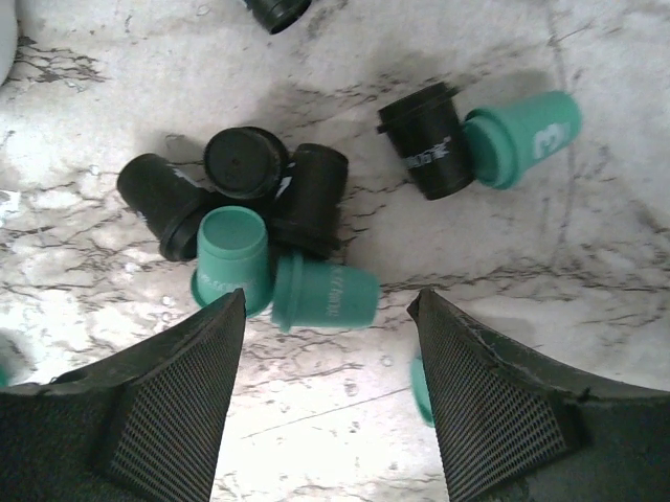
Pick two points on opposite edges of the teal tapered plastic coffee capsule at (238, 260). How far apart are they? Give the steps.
Physical size ≈ 2.7 cm
Edges: (198, 255), (270, 265)
Size in the image = √((270 − 198)² + (265 − 255)²) = 73 px
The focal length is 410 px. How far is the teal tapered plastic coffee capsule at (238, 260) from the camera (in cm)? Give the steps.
Depth = focal length × physical size ÷ size in the image = 410 × 2.7 ÷ 73 = 15.2 cm
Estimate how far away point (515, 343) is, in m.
0.096
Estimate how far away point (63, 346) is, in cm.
19.8
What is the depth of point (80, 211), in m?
0.193
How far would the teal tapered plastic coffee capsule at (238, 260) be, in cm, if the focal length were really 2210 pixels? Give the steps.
Depth = focal length × physical size ÷ size in the image = 2210 × 2.7 ÷ 73 = 81.7 cm
